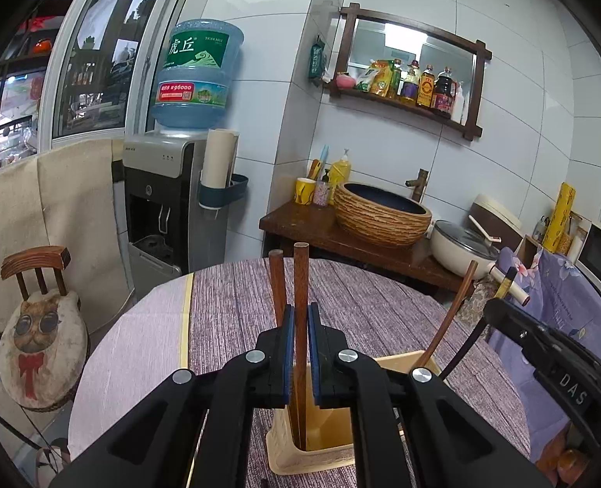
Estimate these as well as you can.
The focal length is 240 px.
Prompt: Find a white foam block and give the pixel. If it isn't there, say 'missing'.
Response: missing

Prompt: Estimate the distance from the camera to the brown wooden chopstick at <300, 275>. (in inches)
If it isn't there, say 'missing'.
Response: 4.4 inches

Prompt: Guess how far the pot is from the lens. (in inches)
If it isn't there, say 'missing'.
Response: 24.8 inches

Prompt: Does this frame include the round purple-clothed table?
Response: yes

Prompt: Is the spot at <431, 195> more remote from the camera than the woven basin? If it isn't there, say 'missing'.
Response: yes

